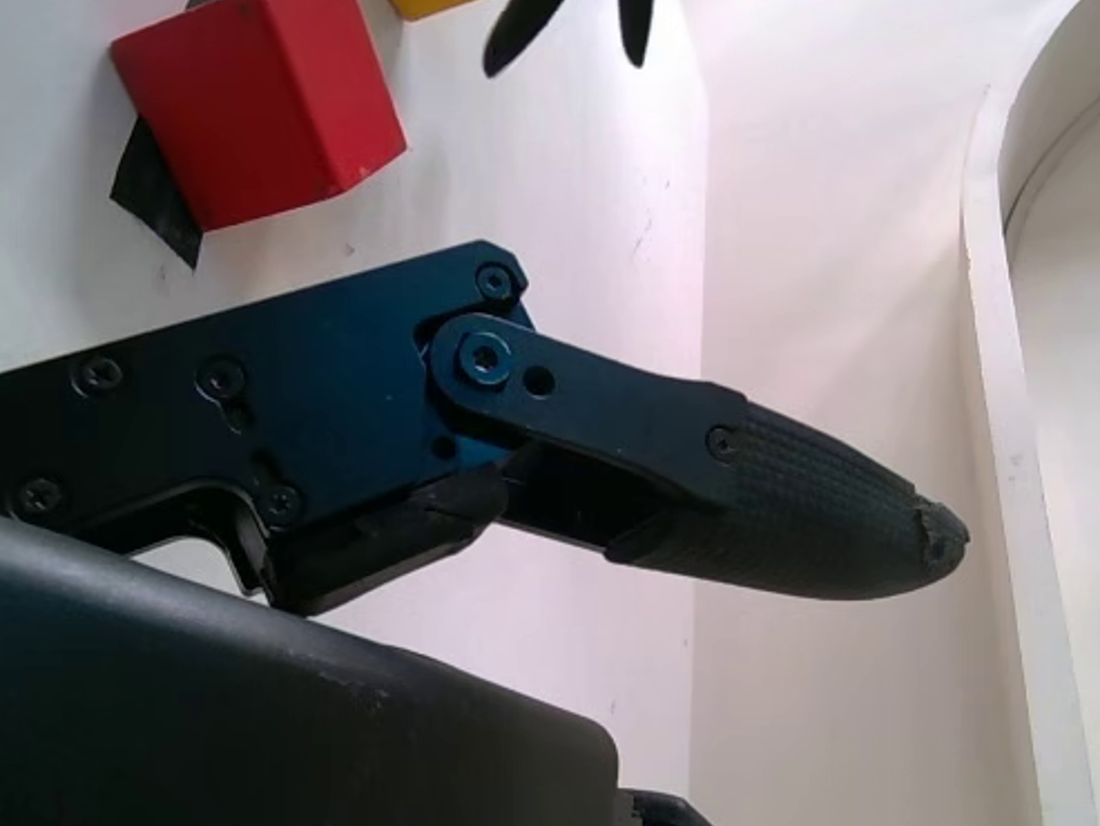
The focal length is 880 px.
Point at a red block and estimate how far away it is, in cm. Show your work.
Position in the image: (262, 97)
Opposite edges: (156, 139), (376, 61)
Size in pixels = √((376 - 156)² + (139 - 61)²) = 233 px
True size ≈ 6.0 cm
Distance from the camera = focal length × true size / size in pixels = 880 × 6.0 / 233 = 22.7 cm
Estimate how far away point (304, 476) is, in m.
0.083
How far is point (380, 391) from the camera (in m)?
0.088
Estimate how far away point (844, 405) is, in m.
0.883
